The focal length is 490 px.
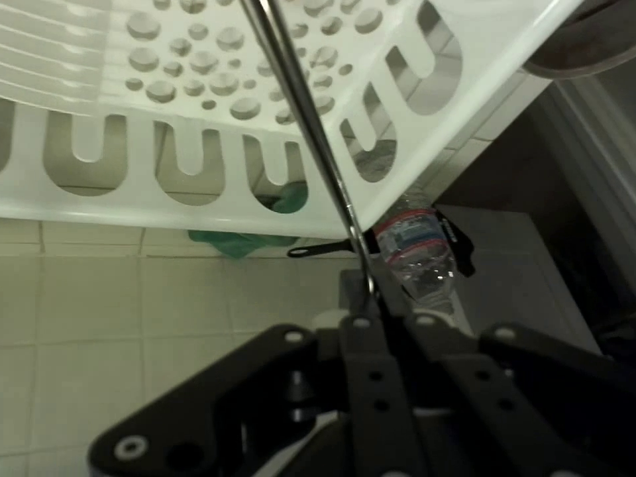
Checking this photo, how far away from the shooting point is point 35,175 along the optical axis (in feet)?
1.091

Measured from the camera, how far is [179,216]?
376mm

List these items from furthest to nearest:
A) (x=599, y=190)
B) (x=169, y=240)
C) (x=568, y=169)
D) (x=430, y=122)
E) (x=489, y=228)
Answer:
1. (x=489, y=228)
2. (x=568, y=169)
3. (x=599, y=190)
4. (x=169, y=240)
5. (x=430, y=122)

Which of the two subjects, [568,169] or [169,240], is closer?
[169,240]

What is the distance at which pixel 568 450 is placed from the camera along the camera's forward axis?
7.8 cm

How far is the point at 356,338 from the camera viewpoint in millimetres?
120

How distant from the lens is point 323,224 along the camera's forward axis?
44.1 cm

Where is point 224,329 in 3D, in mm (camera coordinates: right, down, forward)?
(-121, 117, 615)

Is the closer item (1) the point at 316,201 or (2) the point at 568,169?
(1) the point at 316,201

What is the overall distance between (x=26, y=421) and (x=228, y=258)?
0.309m

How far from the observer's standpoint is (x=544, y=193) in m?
2.623

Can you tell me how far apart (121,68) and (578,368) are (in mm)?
364

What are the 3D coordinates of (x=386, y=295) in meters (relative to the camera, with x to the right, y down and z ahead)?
(0.020, 0.017, 0.147)

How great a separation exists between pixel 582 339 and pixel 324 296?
215.9cm

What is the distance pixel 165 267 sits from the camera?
62.9 centimetres

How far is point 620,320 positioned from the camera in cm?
259.5

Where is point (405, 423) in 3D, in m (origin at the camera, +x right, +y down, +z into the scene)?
(0.015, 0.032, 0.085)

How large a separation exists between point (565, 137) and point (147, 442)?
1.667 metres

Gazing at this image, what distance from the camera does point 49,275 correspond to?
1.827 ft

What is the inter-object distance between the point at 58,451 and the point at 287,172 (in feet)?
1.189

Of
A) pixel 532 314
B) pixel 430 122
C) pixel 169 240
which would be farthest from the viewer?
pixel 532 314

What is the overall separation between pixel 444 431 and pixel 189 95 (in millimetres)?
376

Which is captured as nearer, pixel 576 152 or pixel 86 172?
pixel 86 172
